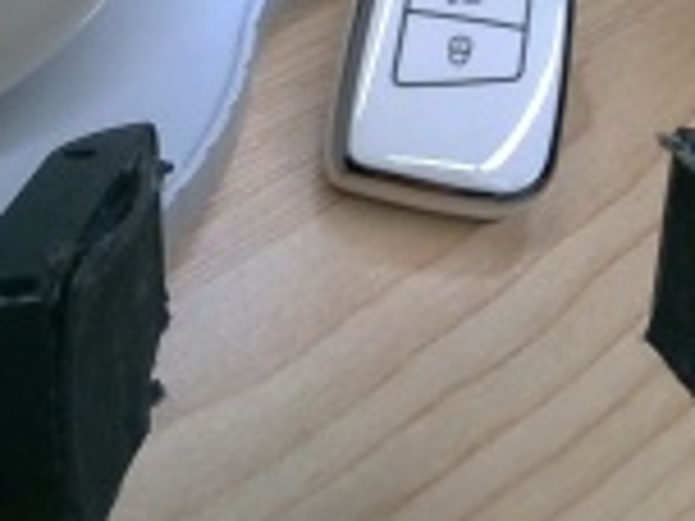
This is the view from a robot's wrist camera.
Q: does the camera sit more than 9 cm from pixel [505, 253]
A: Yes.
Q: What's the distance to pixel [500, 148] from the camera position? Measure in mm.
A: 171 mm, roughly.
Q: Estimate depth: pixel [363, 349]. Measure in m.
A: I'd estimate 0.17 m.
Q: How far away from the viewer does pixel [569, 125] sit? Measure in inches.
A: Its depth is about 8 in.
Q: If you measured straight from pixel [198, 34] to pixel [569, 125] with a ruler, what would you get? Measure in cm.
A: Straight line: 8 cm.
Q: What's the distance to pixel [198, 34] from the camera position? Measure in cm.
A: 18 cm.
